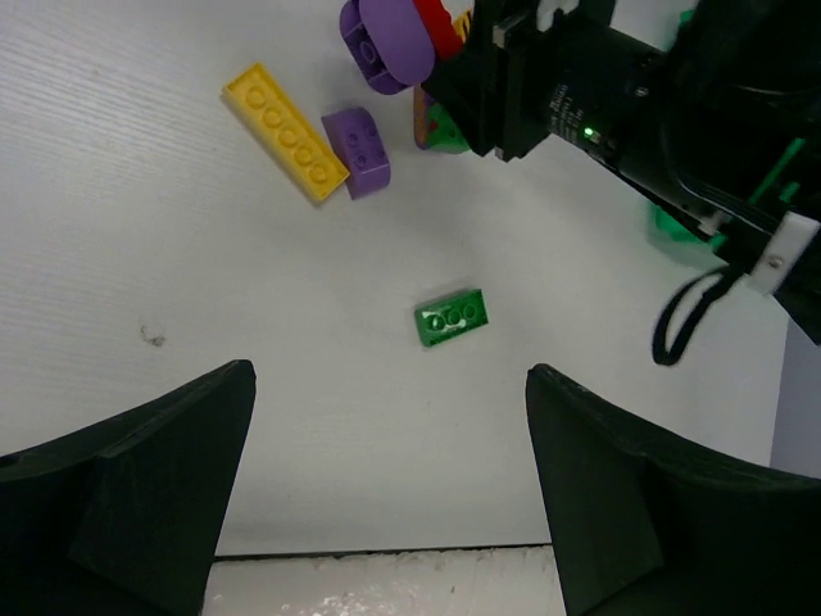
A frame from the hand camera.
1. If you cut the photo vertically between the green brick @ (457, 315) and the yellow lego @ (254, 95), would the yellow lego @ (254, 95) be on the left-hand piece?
yes
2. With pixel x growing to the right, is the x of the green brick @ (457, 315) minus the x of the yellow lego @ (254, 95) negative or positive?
positive
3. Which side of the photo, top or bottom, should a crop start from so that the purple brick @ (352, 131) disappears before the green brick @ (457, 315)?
top
